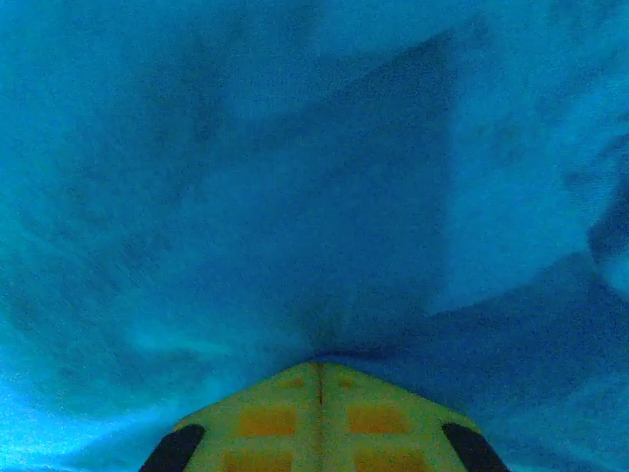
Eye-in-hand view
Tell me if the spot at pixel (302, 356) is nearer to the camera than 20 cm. yes
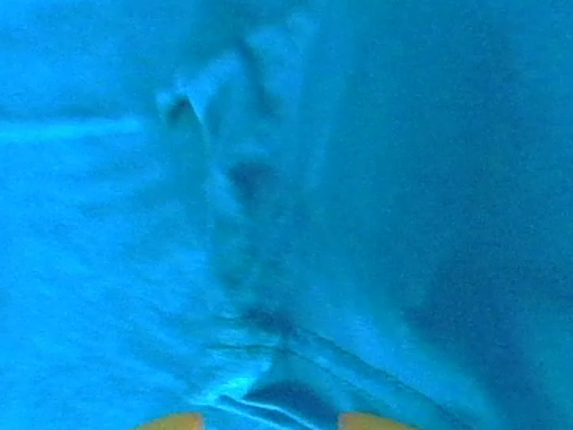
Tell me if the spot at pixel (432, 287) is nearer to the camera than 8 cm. no
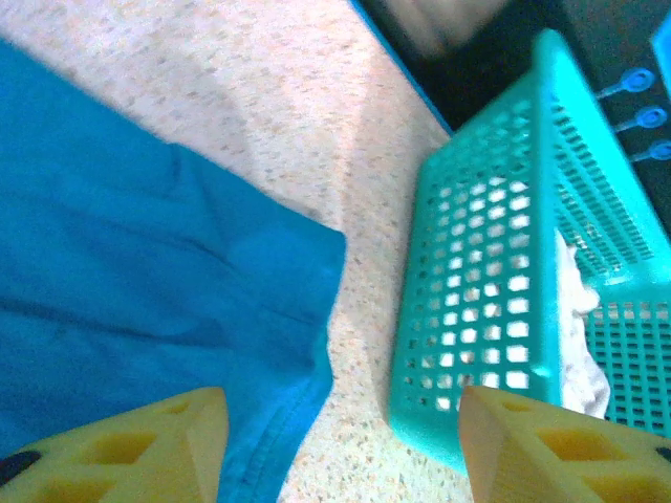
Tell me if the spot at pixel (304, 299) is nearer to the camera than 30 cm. yes
